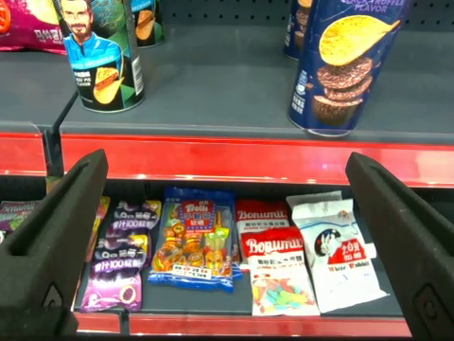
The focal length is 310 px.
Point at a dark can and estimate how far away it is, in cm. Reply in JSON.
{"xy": [354, 26], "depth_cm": 21.9}
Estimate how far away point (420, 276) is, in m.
0.081
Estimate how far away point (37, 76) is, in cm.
35.6
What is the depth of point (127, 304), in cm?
56.5
